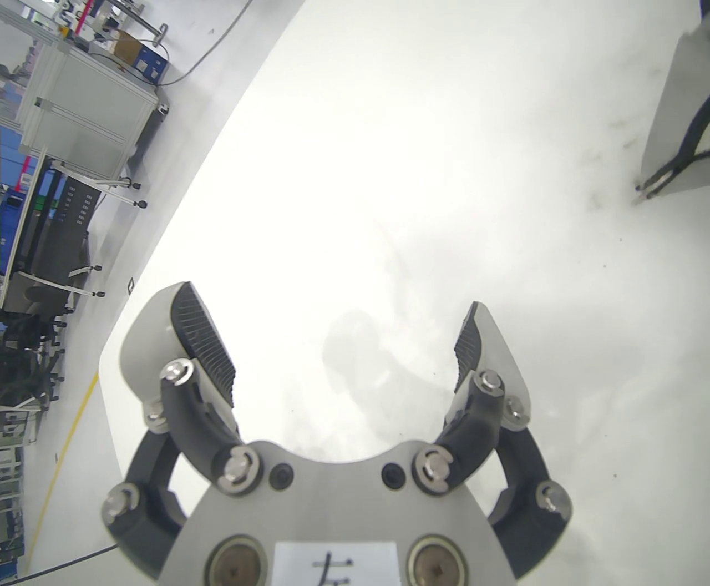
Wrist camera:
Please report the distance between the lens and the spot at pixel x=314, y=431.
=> 7 in
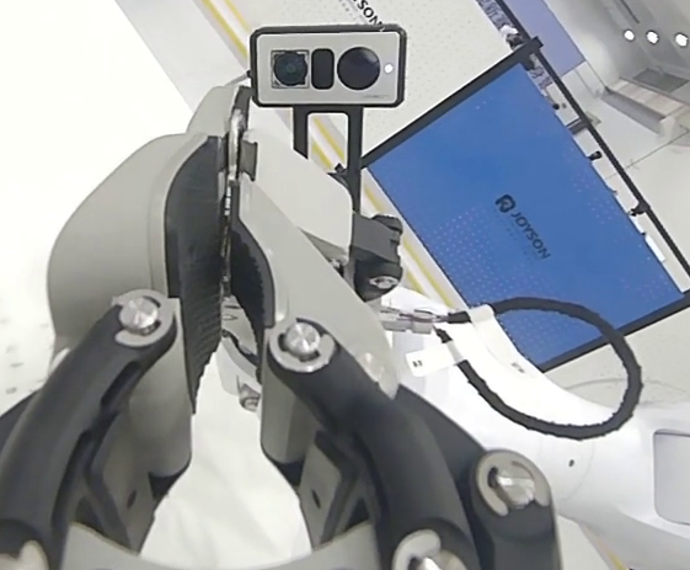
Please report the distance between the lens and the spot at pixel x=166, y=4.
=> 101 in
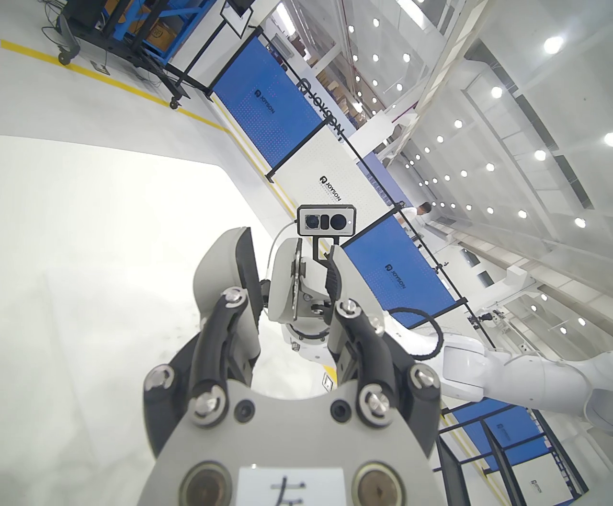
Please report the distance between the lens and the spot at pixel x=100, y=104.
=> 55 in
